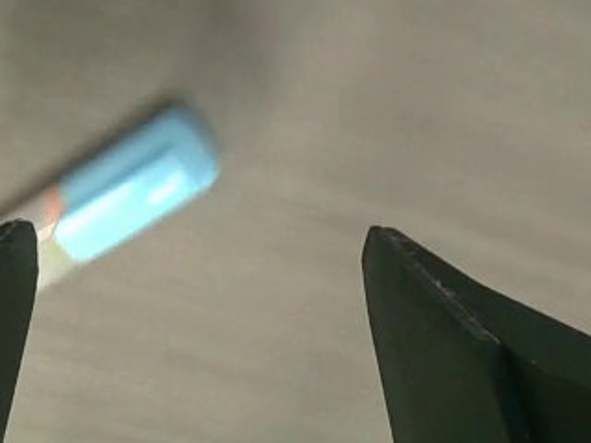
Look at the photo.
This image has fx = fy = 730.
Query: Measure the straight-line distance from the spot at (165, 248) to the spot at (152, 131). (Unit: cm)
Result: 4.4 centimetres
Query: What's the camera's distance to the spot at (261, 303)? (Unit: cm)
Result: 23.4 centimetres
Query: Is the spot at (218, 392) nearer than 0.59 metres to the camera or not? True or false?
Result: True
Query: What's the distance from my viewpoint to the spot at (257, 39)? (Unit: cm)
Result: 18.8 centimetres
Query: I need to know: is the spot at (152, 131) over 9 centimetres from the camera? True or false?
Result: True
